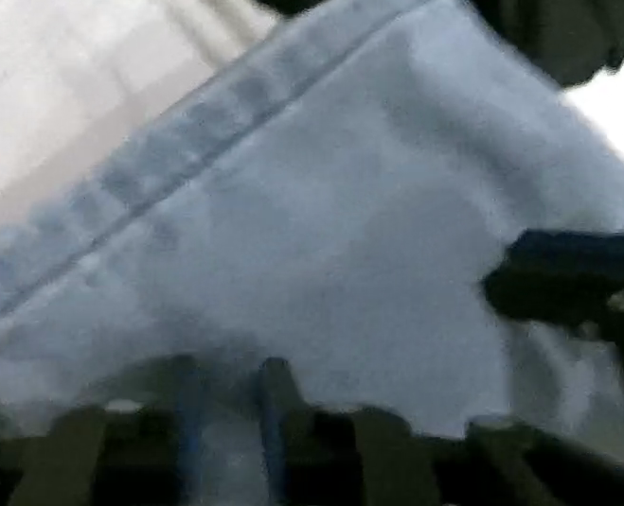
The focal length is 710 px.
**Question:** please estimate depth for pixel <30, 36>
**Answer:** It's 0.226 m away.

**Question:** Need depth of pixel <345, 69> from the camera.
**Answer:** Pixel <345, 69> sits about 0.179 m away.

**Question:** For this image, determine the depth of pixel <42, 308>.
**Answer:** About 0.144 m.

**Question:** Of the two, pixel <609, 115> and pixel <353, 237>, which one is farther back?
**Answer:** That would be pixel <609, 115>.

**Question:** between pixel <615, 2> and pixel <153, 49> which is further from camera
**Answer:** That's pixel <615, 2>.

